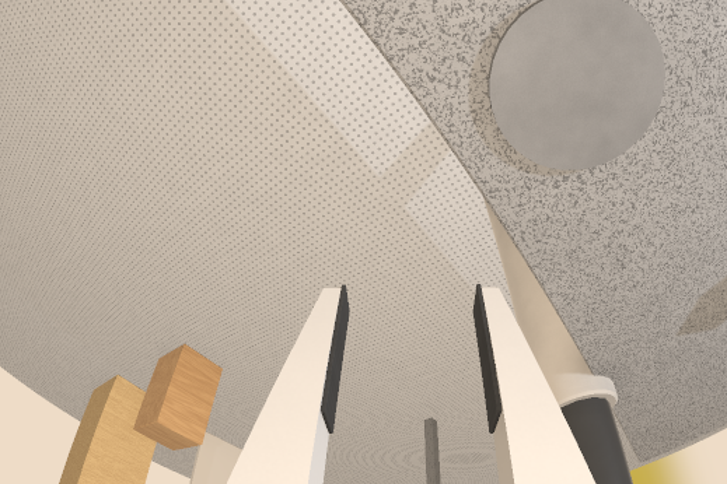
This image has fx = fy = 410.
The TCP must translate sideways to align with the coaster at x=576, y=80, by 8.4 cm to the right.
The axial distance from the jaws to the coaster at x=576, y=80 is 11.9 cm.
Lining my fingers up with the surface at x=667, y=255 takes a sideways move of 19.6 cm to the right.
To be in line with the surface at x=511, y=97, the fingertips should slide 5.0 cm to the right.
